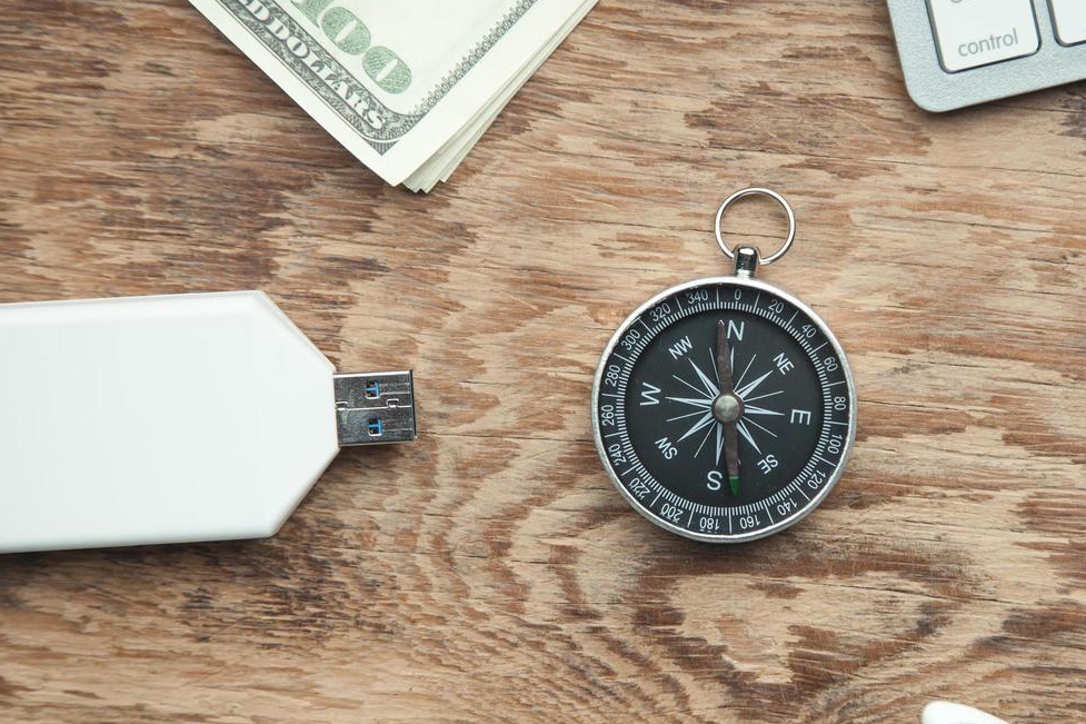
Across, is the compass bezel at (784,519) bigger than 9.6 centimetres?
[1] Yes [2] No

2

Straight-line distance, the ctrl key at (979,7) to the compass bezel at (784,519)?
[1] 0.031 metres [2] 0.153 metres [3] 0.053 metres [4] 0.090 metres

4

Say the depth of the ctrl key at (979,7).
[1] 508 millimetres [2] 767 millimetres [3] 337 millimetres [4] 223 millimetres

4

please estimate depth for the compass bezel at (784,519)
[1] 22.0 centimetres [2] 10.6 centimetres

1

